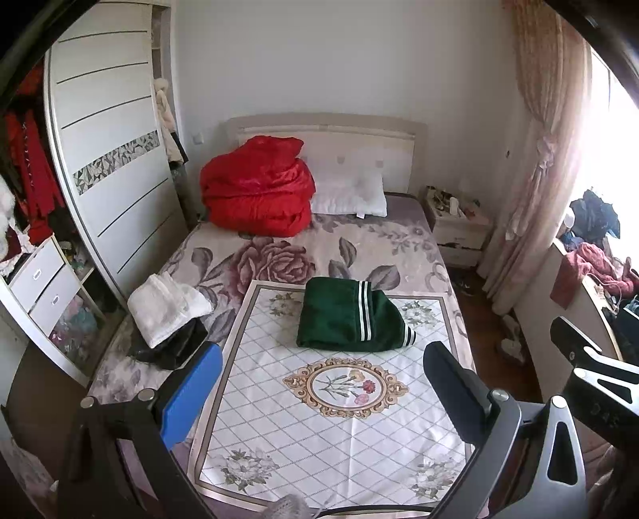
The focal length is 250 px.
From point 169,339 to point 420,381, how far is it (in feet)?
2.744

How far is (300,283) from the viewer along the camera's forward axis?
995 millimetres

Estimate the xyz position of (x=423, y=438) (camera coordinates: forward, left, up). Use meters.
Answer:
(0.507, -0.284, -0.457)

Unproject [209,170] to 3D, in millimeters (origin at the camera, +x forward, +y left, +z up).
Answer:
(1154, 589, 540)

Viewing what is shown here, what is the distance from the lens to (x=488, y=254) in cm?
141.3

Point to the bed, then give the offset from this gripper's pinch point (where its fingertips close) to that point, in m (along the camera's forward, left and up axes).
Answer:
[407, 235], offset (1.092, -0.471, 0.218)

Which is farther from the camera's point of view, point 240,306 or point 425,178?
point 425,178

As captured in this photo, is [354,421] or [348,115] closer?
[354,421]

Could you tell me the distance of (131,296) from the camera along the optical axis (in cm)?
71.6

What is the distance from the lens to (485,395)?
66mm

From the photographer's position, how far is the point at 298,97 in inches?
50.51

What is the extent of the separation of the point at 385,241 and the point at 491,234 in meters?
0.925

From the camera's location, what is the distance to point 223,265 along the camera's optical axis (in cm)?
107.5

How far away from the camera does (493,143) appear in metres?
1.238

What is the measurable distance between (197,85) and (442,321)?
6.795 ft

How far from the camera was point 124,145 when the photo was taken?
1018 mm

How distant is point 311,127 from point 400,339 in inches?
52.56

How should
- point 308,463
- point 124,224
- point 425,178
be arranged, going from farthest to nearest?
point 425,178
point 124,224
point 308,463
